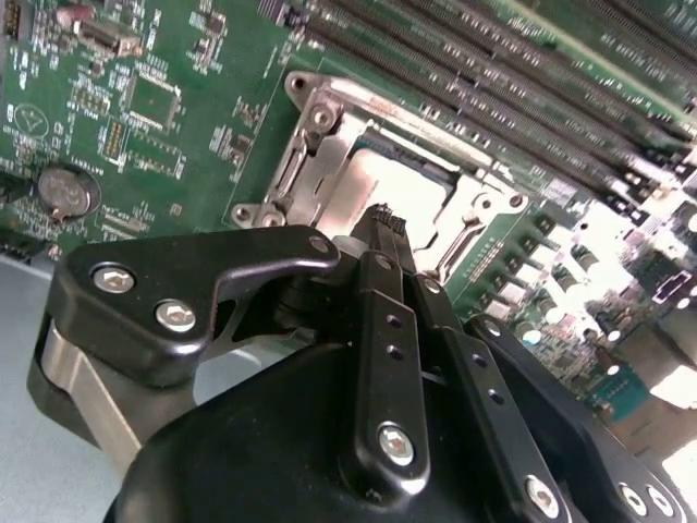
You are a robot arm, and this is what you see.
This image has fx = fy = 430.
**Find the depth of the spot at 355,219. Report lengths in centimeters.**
Looks like 16.7 cm.

